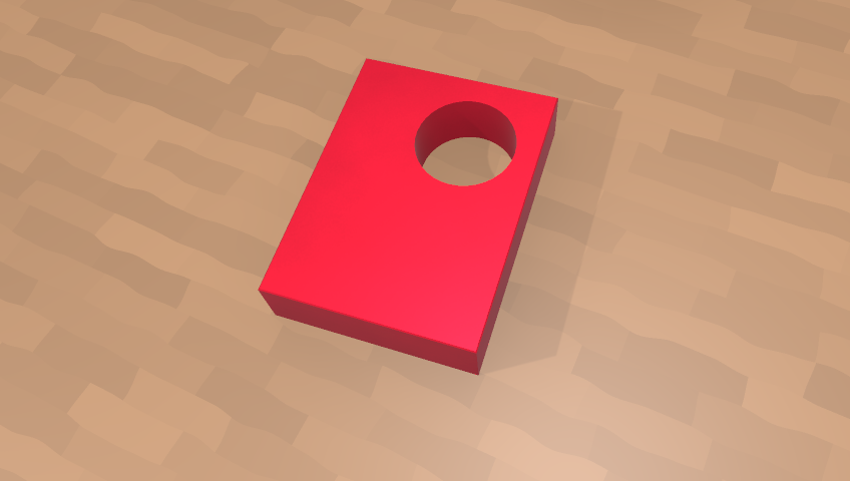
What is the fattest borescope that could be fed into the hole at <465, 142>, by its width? 1.6 inches
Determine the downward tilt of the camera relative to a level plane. 62 deg
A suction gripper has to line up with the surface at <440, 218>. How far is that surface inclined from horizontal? 0 deg
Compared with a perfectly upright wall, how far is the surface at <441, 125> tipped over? 0 deg
